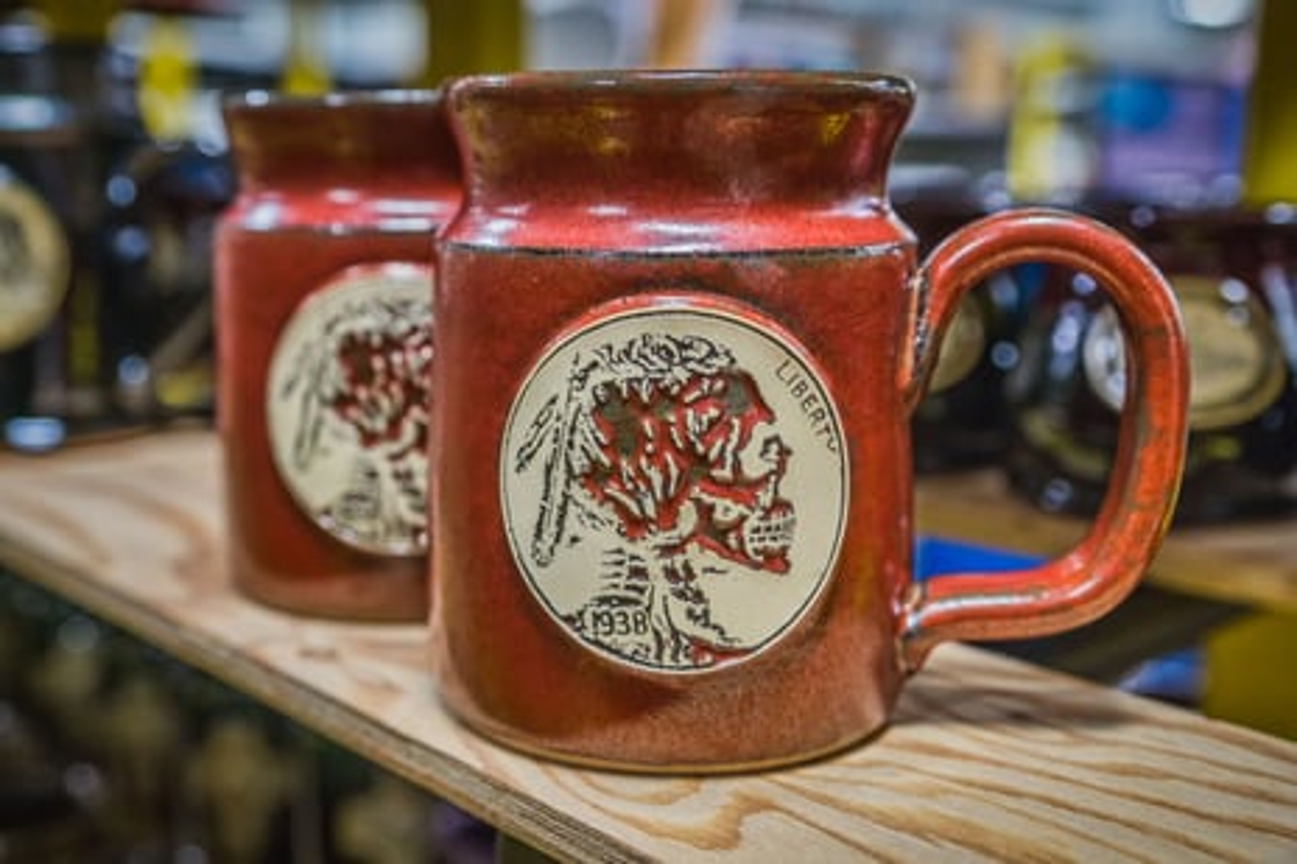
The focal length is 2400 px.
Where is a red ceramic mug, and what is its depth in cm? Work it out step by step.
Pixel: (722, 420)
Endpoints: (689, 74), (756, 761)
Apparent size = √((756 − 689)² + (761 − 74)²) = 690 px
Physical size ≈ 11.9 cm
Depth = focal length × physical size / apparent size = 2400 × 11.9 / 690 = 41.4 cm
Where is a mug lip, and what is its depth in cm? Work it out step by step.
Pixel: (686, 79)
Endpoints: (445, 85), (915, 90)
Apparent size = √((915 − 445)² + (90 − 85)²) = 470 px
Physical size ≈ 7.9 cm
Depth = focal length × physical size / apparent size = 2400 × 7.9 / 470 = 40.3 cm
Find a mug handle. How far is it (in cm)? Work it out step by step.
Pixel: (1136, 443)
Endpoints: (1041, 633), (1080, 219)
Apparent size = √((1080 − 1041)² + (633 − 219)²) = 416 px
Physical size ≈ 7.3 cm
Depth = focal length × physical size / apparent size = 2400 × 7.3 / 416 = 42.1 cm
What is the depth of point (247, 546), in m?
0.516
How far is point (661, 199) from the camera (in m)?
0.412
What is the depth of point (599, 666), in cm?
41.7
